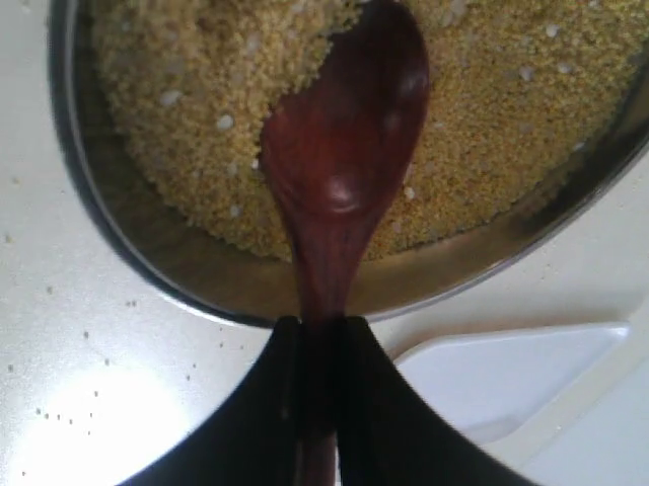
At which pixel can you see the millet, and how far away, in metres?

(x=507, y=122), 0.133 metres

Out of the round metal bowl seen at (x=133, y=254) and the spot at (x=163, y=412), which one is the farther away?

the spot at (x=163, y=412)

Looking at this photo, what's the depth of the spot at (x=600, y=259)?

about 0.332 metres

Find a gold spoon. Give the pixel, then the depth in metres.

no gold spoon in view

